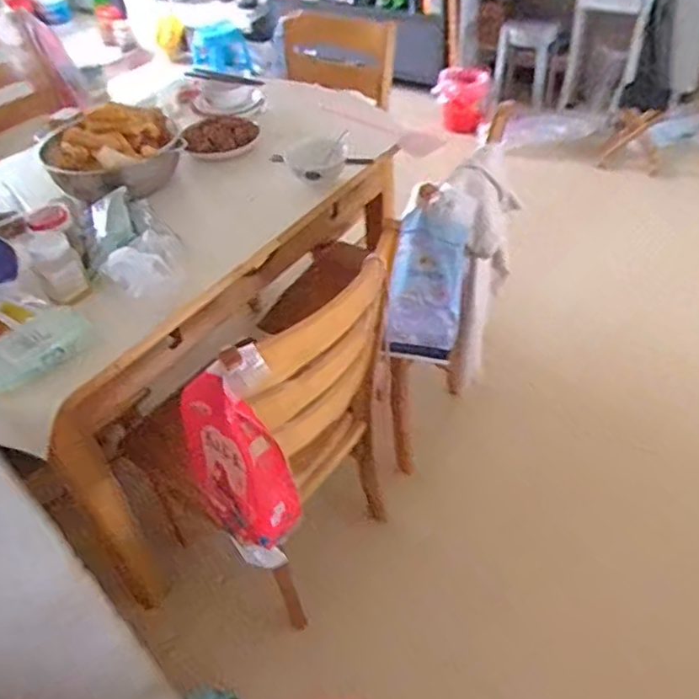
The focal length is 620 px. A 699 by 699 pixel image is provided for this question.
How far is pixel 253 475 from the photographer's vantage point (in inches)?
35.85

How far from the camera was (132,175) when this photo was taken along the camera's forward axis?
50.79 inches

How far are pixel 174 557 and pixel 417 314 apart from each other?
80.2 cm

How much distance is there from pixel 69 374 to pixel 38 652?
24.09 inches

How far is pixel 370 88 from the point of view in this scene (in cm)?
188.5

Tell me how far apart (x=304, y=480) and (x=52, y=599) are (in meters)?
0.80

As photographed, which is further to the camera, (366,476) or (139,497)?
(366,476)

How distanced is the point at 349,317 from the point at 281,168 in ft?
2.22

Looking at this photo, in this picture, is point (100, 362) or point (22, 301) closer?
point (100, 362)

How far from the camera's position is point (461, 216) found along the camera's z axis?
1144 millimetres

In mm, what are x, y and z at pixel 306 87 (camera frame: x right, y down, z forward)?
(-125, -761, 1817)

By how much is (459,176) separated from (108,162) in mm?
741

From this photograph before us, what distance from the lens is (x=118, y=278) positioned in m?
1.06

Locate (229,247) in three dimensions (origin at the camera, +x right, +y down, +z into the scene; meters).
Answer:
(-0.293, -0.250, 1.529)

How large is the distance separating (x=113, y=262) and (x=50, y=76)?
4.556 ft

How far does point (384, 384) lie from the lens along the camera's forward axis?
1393mm

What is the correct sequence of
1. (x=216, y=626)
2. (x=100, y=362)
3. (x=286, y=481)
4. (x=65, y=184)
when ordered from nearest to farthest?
(x=286, y=481)
(x=100, y=362)
(x=65, y=184)
(x=216, y=626)

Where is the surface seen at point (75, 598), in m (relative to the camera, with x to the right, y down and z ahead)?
(-0.210, 0.191, 0.479)

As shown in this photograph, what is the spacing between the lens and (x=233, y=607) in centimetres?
147.8

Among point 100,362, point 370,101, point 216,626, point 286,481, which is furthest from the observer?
point 370,101

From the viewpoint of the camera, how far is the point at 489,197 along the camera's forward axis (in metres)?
1.16

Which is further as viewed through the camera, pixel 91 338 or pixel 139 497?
pixel 139 497

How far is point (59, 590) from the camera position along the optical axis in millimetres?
464
